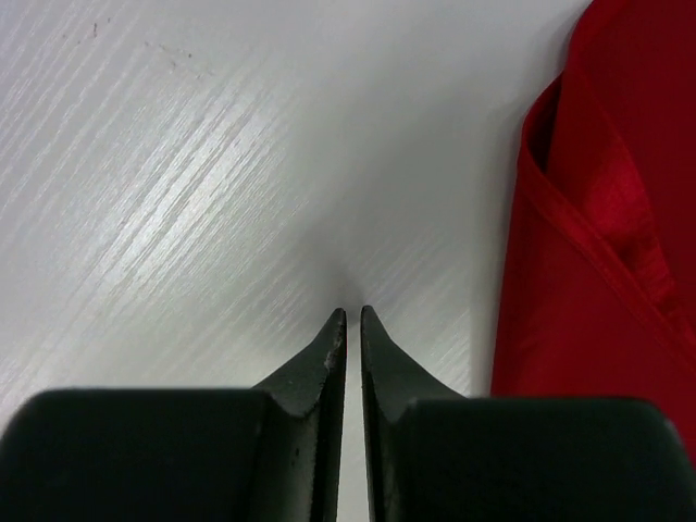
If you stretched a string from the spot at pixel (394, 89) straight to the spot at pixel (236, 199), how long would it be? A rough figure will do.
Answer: 6 cm.
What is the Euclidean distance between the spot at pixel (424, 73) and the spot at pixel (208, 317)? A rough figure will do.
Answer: 11 cm.
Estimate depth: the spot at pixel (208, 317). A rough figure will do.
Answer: 15 cm.
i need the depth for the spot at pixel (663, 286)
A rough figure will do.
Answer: 16 cm.
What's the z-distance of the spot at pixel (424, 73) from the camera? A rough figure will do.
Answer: 13 cm.
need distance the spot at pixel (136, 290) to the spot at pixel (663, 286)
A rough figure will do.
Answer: 19 cm.
